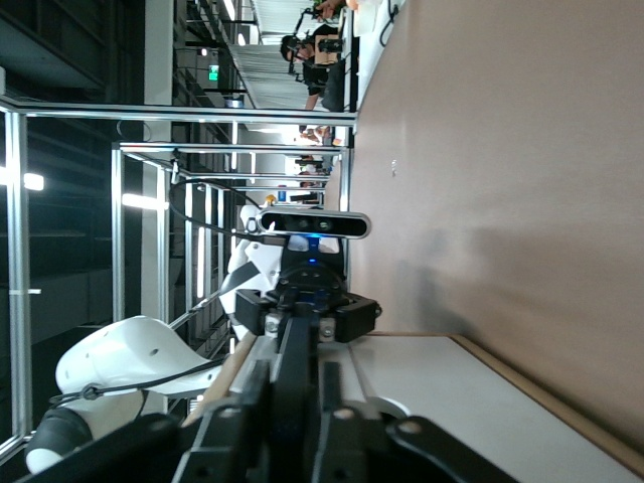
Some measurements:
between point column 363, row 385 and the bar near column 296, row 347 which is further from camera Point column 363, row 385
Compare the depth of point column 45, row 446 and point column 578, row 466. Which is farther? Point column 45, row 446
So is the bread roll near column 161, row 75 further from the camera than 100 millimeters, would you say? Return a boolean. I'd need a view that shows the bread roll, and this one doesn't.
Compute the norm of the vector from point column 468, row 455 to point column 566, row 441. Roughly 117 millimeters
